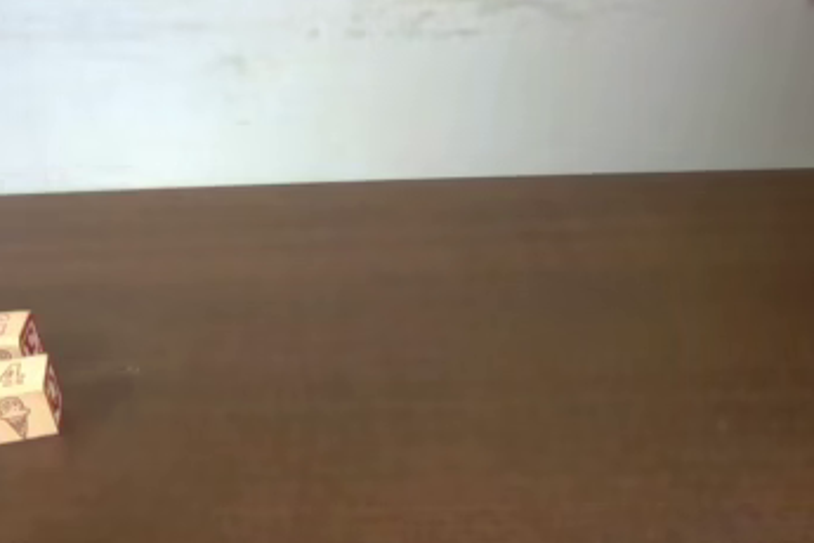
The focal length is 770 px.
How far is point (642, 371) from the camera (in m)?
0.406
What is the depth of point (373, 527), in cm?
32.1
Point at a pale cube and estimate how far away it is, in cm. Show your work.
Position in the image: (17, 390)
Edge pixels: (13, 359), (26, 438)
Apparent size = √((26 − 13)² + (438 − 359)²) = 80 px
Real size ≈ 3.9 cm
Distance = focal length × real size / apparent size = 770 × 3.9 / 80 = 37.5 cm
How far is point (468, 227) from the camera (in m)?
0.553
